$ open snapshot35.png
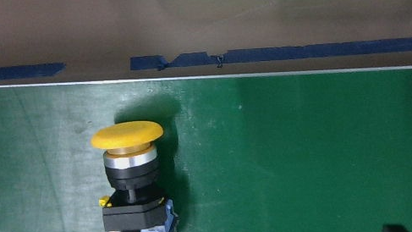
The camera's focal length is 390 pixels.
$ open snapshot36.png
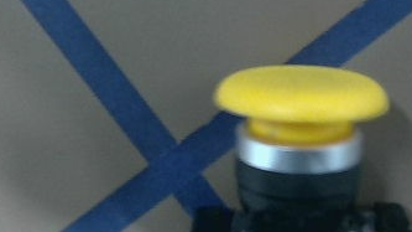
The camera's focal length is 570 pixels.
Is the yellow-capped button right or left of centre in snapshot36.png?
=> right
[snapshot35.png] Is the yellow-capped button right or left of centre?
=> left
